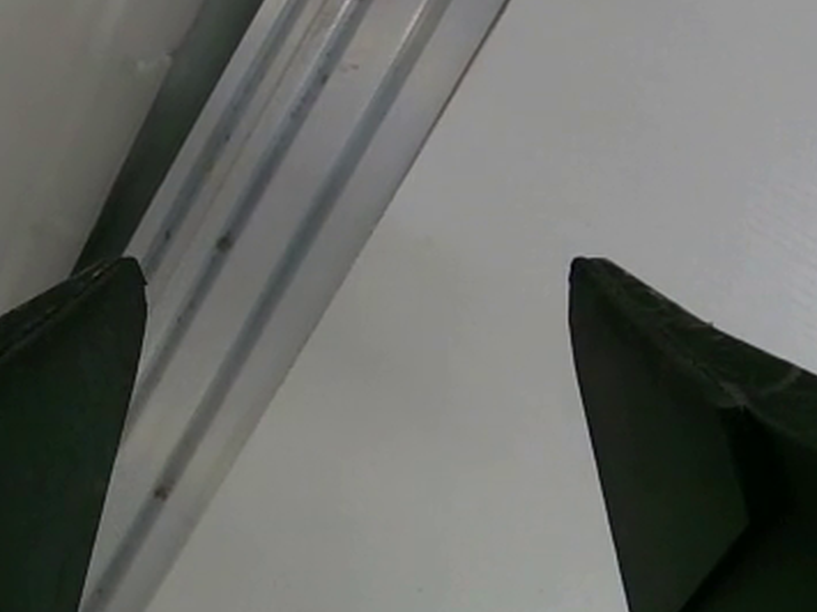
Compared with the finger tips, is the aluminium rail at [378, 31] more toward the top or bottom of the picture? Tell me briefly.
The aluminium rail at [378, 31] is closer to the top edge than the finger tips.

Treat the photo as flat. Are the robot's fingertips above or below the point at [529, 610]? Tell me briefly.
The robot's fingertips appear above the point at [529, 610] in the photo.

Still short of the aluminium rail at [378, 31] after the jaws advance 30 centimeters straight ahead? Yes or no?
no

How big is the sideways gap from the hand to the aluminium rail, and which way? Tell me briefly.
0.4 centimeters to the right, roughly.

